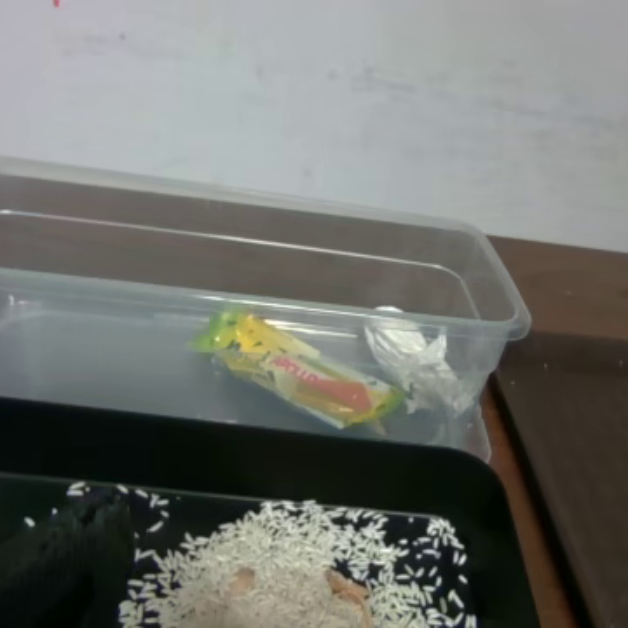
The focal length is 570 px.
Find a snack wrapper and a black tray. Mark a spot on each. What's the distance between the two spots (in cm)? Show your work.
Snack wrapper: at (269, 358), depth ≈ 27.0 cm
Black tray: at (25, 445), depth ≈ 26.3 cm
Difference in the image plane ≈ 12.0 cm
Depth difference = 27.0 − 26.3 = 0.7 cm
Straight-line distance = √(difference in the image plane² + depth difference²) = √(12.0² + 0.7²) = 12.0 cm
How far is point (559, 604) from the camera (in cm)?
26.5
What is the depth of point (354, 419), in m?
0.30
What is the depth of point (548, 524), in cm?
30.6
